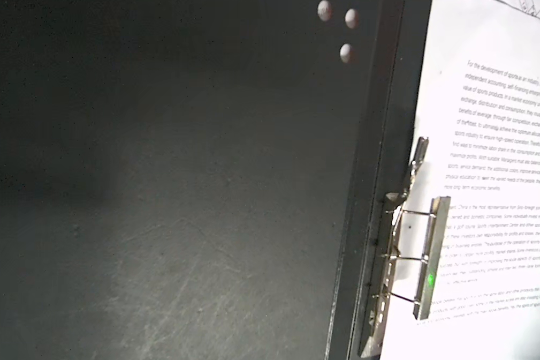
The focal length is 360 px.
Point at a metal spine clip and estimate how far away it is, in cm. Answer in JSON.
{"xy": [382, 280], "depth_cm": 21.7}
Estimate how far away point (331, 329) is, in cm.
20.7
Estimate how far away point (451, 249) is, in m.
0.243
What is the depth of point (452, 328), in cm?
26.0
